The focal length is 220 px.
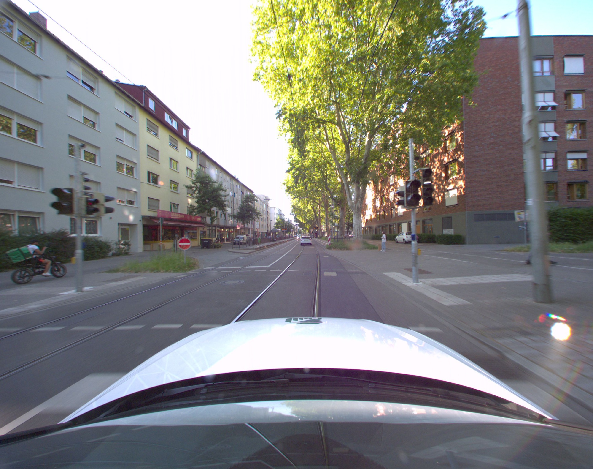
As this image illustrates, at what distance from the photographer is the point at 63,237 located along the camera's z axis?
1379 cm

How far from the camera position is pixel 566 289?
210 inches

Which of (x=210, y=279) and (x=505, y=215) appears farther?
(x=505, y=215)

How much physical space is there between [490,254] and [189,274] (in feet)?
52.8

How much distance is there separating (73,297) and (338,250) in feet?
53.7

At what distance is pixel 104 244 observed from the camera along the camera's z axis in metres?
16.5

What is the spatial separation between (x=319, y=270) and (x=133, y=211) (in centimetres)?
2104

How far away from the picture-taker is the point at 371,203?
177ft

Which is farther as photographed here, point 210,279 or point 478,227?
point 478,227

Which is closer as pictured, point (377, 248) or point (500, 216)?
point (377, 248)

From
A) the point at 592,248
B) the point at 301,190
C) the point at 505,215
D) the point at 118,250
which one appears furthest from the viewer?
the point at 301,190

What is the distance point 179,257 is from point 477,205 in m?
26.7

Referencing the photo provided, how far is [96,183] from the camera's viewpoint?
18.0 m

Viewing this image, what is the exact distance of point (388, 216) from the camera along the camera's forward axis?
4322 cm

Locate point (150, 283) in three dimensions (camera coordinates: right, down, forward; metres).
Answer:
(-5.37, 1.77, 7.91)

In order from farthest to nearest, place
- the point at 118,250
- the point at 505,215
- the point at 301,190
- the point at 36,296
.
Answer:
the point at 301,190
the point at 505,215
the point at 118,250
the point at 36,296

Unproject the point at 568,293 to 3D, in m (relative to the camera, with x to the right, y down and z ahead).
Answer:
(6.03, 1.35, 5.00)

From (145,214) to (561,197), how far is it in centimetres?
4242

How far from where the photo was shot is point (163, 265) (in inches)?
439

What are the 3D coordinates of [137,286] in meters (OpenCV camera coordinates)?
(-5.51, 1.78, 7.49)

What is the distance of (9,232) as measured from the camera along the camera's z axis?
37.1ft

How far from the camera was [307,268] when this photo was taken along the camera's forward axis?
10270mm

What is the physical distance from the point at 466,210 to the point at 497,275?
18826mm
